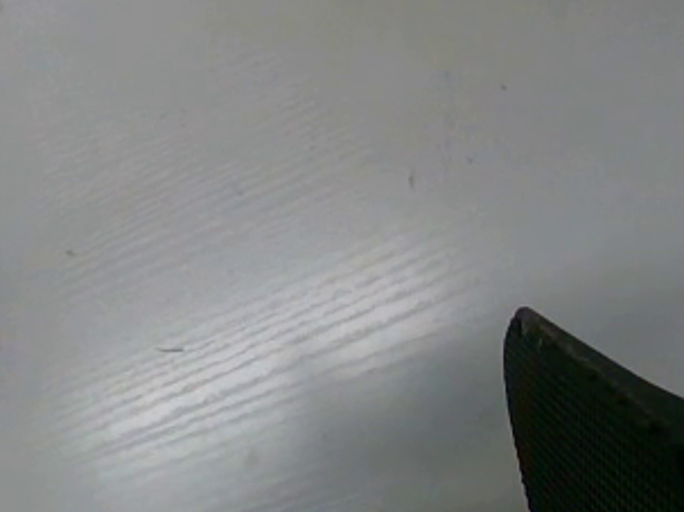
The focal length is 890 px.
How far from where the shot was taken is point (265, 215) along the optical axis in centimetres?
34.9

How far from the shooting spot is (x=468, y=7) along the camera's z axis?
13.83 inches

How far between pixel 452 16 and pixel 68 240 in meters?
0.178

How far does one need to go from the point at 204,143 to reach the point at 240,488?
0.136 m

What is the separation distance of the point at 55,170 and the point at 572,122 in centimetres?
20.7

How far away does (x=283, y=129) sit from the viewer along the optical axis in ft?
1.155

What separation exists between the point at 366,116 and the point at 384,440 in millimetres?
125

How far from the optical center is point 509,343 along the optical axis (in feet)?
0.486

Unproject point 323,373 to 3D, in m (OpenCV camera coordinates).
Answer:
(-0.007, 0.044, 0.340)

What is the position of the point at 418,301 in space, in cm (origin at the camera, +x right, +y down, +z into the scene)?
(2.8, 1.7, 34.0)

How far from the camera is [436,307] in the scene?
33.9 cm

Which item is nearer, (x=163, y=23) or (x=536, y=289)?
(x=536, y=289)

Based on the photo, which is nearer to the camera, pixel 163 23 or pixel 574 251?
pixel 574 251

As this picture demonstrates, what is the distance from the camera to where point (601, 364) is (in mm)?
119

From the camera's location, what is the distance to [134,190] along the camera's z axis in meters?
0.355

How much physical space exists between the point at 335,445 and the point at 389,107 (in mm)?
132

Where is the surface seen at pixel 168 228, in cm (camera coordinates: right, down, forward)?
(-7.0, -1.1, 35.1)

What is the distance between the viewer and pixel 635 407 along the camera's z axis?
102mm

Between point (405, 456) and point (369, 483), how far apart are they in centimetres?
1.7

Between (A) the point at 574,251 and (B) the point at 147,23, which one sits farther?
(B) the point at 147,23

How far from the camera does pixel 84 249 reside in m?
0.353
